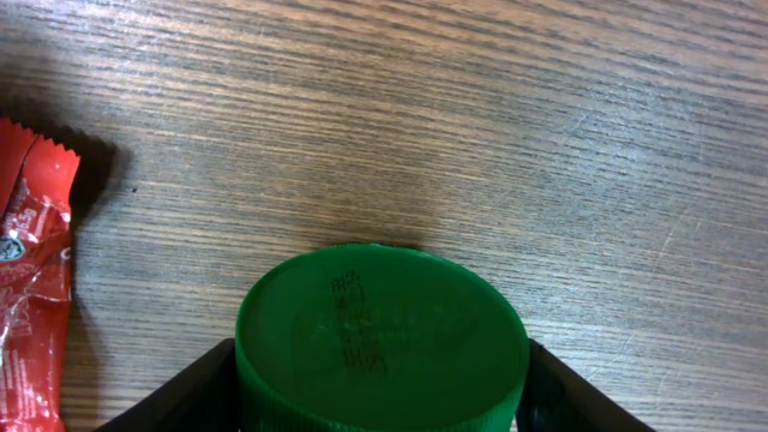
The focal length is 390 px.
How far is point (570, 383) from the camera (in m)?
0.07
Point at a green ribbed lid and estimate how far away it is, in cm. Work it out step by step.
Location: (382, 340)
Opposite edges: (235, 338), (526, 338)
Apparent size = 526 - 235 = 291 px
Actual size ≈ 6.4 cm
Distance from the camera = focal length × actual size / apparent size = 390 × 6.4 / 291 = 8.6 cm
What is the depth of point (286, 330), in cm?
8.4
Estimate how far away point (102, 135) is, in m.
0.10
